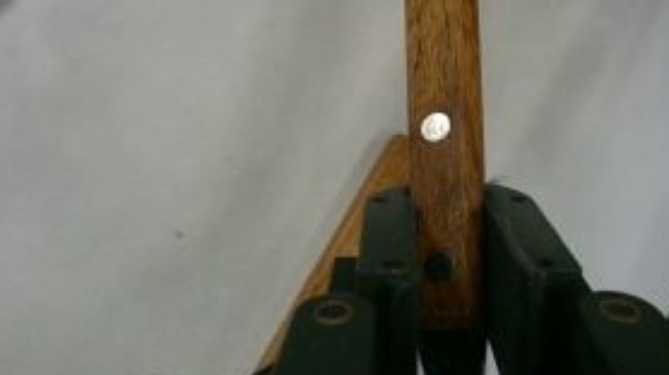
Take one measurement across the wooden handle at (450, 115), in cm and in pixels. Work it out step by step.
True size: about 1.2 cm
Endpoints: (410, 117), (480, 115)
Apparent size = sqrt((480 - 410)^2 + (117 - 115)^2) = 70 px
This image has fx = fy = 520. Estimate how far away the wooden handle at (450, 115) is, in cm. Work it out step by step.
Distance = focal length * true size / apparent size = 520 * 1.2 / 70 = 8.9 cm
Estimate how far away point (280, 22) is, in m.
0.16
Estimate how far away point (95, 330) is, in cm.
12.5
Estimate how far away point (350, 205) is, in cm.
14.6
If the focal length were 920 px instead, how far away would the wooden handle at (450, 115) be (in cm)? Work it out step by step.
Distance = focal length * true size / apparent size = 920 * 1.2 / 70 = 15.8 cm
